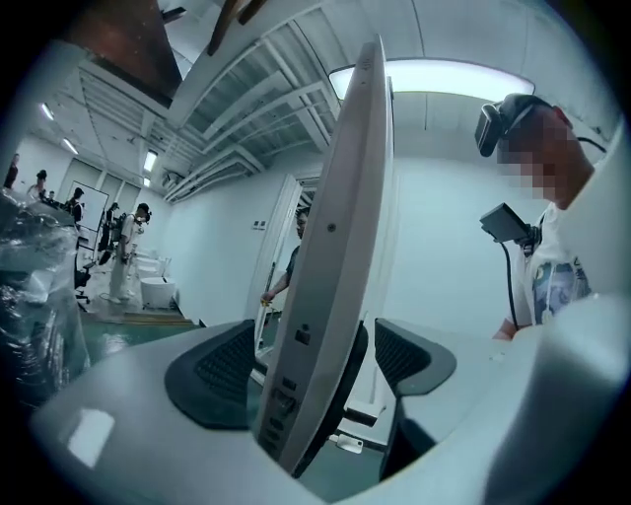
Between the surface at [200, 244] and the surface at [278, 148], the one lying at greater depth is the surface at [200, 244].
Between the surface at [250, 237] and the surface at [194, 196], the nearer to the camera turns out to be the surface at [250, 237].
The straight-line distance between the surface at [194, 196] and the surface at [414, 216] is 4.24 m.
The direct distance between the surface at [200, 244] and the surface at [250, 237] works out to 1.33 m.
